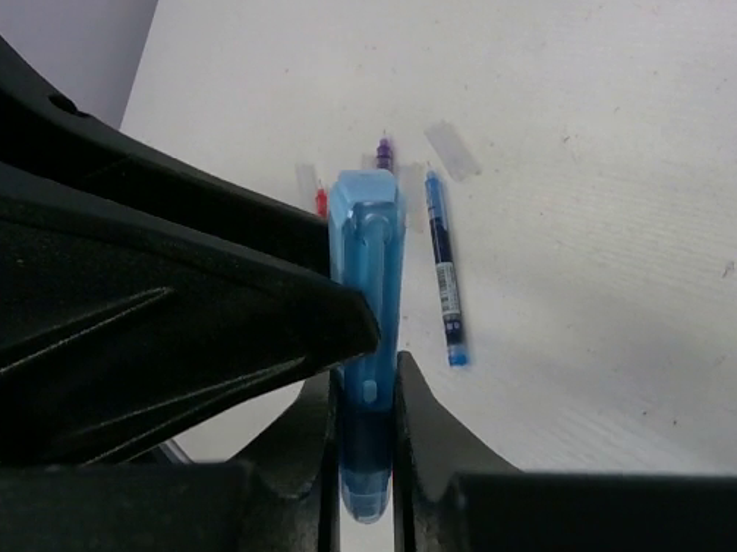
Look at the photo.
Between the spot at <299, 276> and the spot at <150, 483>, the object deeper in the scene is the spot at <299, 276>.
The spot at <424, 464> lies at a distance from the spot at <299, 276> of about 1.5 inches.
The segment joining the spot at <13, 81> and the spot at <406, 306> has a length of 9.9 inches.
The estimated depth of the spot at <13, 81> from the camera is 4.8 inches.
